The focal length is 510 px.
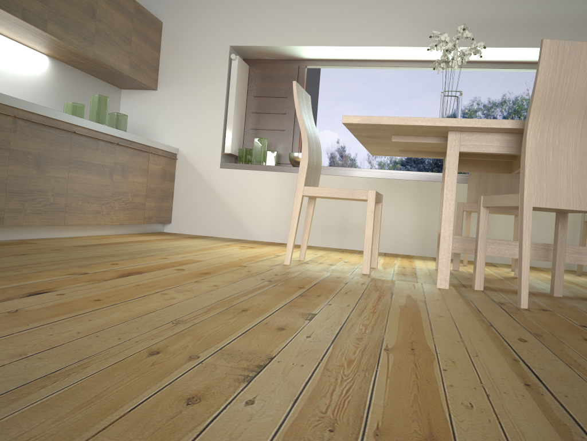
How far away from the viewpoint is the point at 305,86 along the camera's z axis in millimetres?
5013

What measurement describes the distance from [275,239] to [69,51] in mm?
2242

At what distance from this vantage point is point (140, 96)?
492cm

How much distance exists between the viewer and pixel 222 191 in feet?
15.5

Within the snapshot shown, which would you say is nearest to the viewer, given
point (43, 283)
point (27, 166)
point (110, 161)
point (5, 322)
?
point (5, 322)

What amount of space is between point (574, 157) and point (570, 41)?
0.43 m

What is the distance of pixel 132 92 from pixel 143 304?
12.8ft

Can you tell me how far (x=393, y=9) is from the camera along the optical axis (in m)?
4.42

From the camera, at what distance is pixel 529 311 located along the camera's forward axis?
1.86m

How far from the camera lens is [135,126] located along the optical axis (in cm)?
493

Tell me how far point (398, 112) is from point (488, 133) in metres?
2.59

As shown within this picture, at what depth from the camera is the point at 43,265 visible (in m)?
2.07

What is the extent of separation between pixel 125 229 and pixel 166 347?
10.9 ft

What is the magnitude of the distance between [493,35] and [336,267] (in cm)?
267

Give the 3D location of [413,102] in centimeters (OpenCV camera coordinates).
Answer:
(113, -97, 479)

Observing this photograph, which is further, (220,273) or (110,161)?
(110,161)

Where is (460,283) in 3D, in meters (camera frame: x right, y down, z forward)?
(0.85, 0.39, 2.57)

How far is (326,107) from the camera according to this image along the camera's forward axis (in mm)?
4964

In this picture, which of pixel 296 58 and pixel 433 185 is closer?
pixel 433 185

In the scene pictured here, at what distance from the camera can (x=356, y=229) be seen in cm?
444

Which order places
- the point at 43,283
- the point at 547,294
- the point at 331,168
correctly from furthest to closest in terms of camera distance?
the point at 331,168 → the point at 547,294 → the point at 43,283

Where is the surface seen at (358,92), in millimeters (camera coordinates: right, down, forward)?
(627, -1089, 4900)

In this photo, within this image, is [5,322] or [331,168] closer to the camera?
[5,322]
